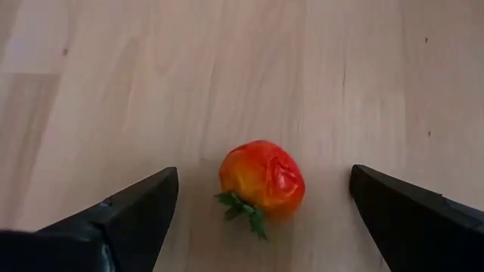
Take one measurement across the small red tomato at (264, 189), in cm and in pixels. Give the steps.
Real size ≈ 3.4 cm
Edges: (222, 165), (296, 207)
Apparent size = √((296 − 222)² + (207 − 165)²) = 85 px
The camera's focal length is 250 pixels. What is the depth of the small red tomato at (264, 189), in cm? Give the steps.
Depth = focal length × real size ÷ apparent size = 250 × 3.4 ÷ 85 = 10.0 cm
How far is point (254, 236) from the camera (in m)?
0.114
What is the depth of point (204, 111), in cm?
13.4
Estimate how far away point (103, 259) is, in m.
0.059
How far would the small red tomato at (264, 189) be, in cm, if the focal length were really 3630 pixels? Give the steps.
Depth = focal length × real size ÷ apparent size = 3630 × 3.4 ÷ 85 = 145.2 cm
